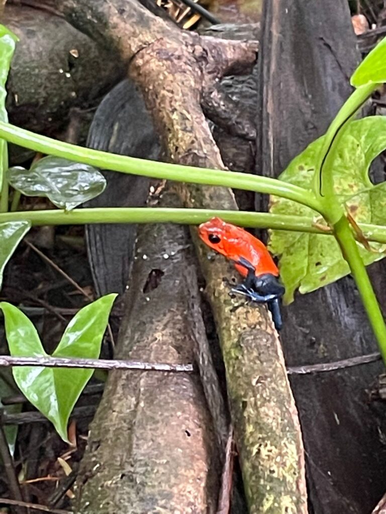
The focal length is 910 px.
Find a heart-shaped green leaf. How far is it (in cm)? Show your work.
Position in the image: (58, 181)
Edge pixels: (6, 175), (105, 185)
Size in pixels = sqrt((105 - 6)^2 + (185 - 175)^2) = 100 px
Physical size ≈ 1.9 cm
Distance from the camera = focal length * physical size / size in pixels = 910 * 1.9 / 100 = 17.3 cm
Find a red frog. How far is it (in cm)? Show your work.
Position in the image: (247, 263)
Edge pixels: (212, 218), (282, 325)
Size in pixels = sqrt((282 - 212)^2 + (325 - 218)^2) = 128 px
Physical size ≈ 2.4 cm
Distance from the camera = focal length * physical size / size in pixels = 910 * 2.4 / 128 = 17.1 cm
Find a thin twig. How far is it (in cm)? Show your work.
Position in the image: (334, 365)
Edge pixels: (287, 372), (380, 357)
Size in pixels = sqrt((380 - 287)^2 + (372 - 357)^2) = 94 px
Physical size ≈ 1.7 cm
Distance from the camera = focal length * physical size / size in pixels = 910 * 1.7 / 94 = 16.5 cm
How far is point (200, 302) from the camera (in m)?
0.17
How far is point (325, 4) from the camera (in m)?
0.20
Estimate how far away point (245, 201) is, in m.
0.19
